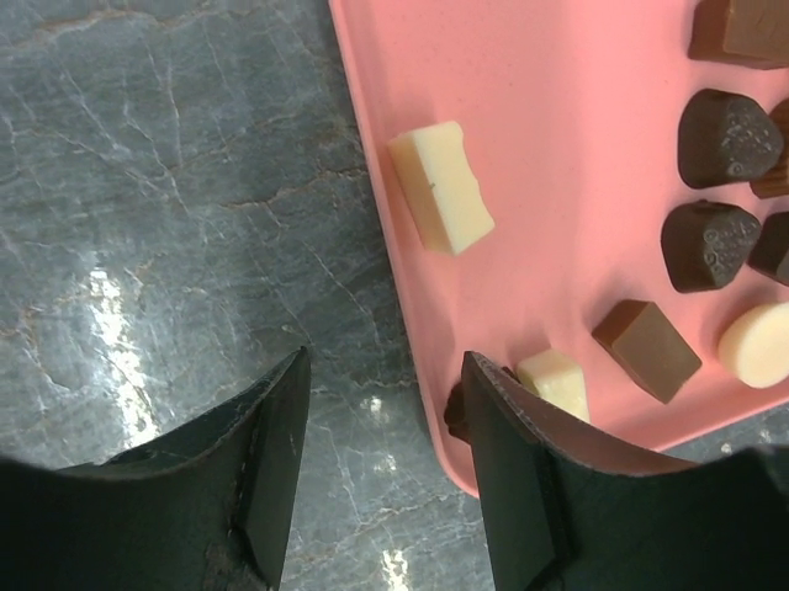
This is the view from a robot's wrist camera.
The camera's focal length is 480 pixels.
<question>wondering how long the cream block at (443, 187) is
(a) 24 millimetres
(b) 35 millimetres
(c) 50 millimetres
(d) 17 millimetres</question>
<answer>b</answer>
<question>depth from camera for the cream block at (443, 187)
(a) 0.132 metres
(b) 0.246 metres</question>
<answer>a</answer>
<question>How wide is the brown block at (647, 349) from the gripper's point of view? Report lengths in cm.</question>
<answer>2.2 centimetres.</answer>
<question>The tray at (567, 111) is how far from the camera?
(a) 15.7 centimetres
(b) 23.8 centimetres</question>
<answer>a</answer>
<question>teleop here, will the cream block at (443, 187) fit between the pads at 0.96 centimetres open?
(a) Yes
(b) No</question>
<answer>b</answer>
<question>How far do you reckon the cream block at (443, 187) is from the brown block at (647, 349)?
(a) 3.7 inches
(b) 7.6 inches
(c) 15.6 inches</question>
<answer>a</answer>
